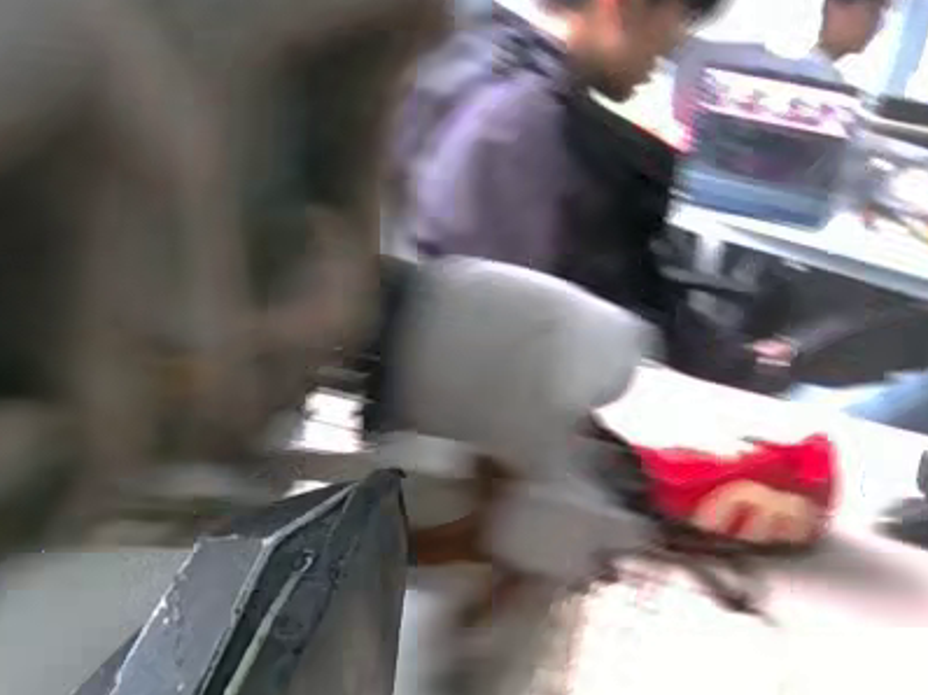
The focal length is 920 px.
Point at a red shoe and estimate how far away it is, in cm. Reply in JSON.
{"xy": [765, 497], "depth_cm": 49.6}
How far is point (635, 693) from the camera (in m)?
0.406
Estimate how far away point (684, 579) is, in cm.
49.2
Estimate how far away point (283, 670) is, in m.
0.065
